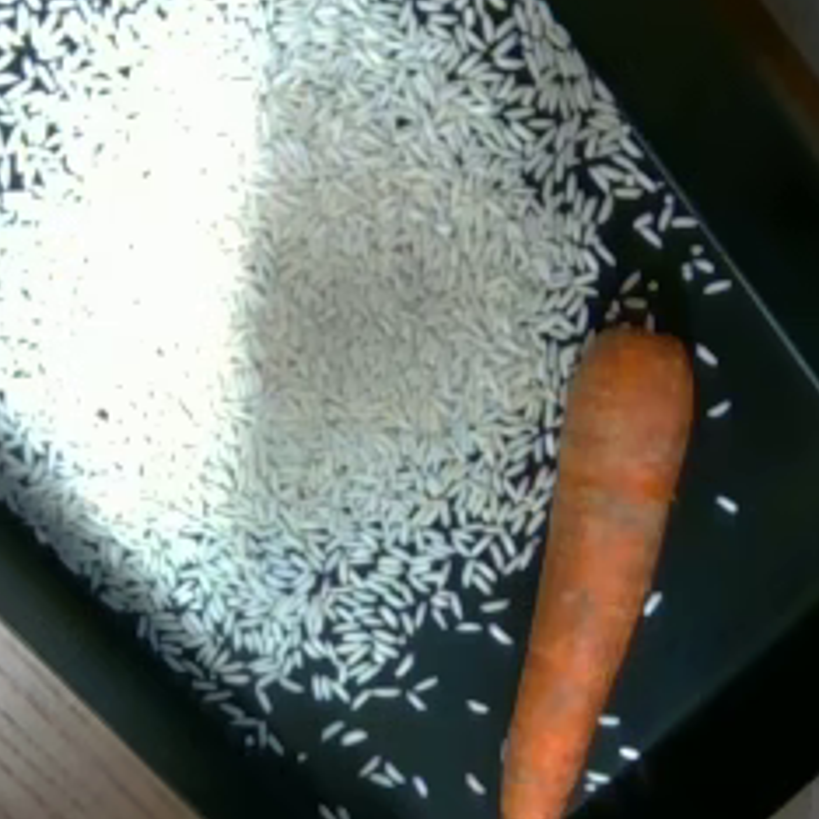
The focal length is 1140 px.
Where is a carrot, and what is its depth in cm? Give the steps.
Pixel: (631, 411)
Opposite edges: (541, 589), (637, 608)
Size in pixels = sqrt((637 - 541)^2 + (608 - 589)^2) = 98 px
Real size ≈ 2.2 cm
Distance = focal length * real size / size in pixels = 1140 * 2.2 / 98 = 25.6 cm
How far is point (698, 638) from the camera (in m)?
0.29
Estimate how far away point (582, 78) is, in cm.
25.9
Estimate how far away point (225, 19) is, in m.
0.25
